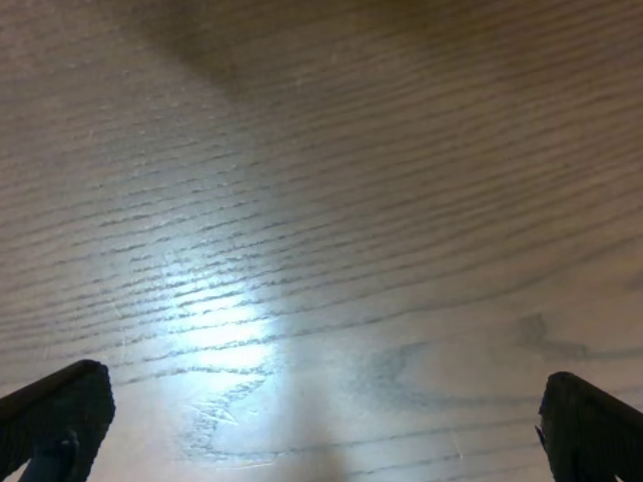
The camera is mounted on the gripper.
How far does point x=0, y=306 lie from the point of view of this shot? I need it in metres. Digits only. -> 0.194
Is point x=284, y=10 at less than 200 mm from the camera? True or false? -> True
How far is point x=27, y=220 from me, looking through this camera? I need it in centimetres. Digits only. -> 18.1
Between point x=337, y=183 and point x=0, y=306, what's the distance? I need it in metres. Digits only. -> 0.151
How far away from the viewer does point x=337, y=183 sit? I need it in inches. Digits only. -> 7.3
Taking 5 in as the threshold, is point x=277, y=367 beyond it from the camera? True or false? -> True
